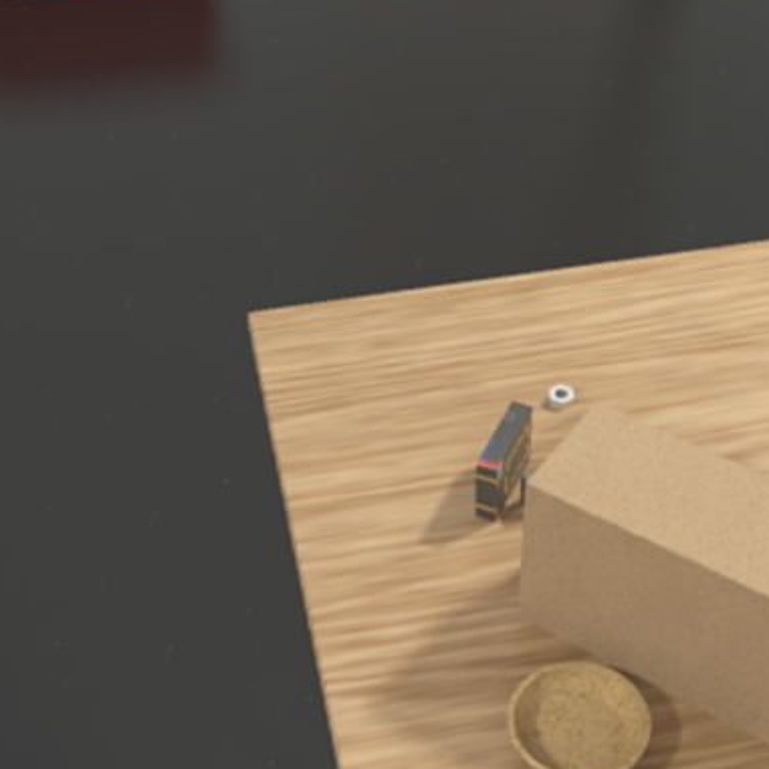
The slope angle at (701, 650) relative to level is 90 deg.
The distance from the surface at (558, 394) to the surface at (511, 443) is 139 millimetres.
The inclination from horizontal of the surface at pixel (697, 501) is 0 deg.
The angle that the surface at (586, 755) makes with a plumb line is 90 deg.
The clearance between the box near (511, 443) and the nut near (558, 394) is 66 millimetres.
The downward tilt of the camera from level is 42 deg.
